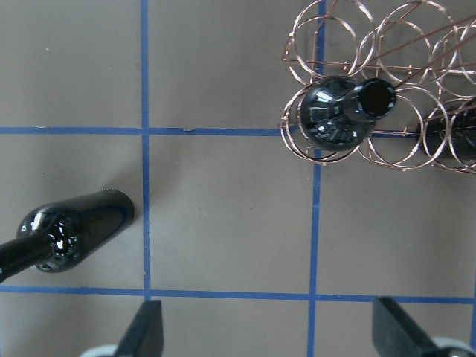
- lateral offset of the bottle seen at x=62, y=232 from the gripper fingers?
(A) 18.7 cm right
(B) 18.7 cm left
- (B)
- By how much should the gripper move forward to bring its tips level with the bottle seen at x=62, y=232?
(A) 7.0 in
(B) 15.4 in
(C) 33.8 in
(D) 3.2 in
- (A)
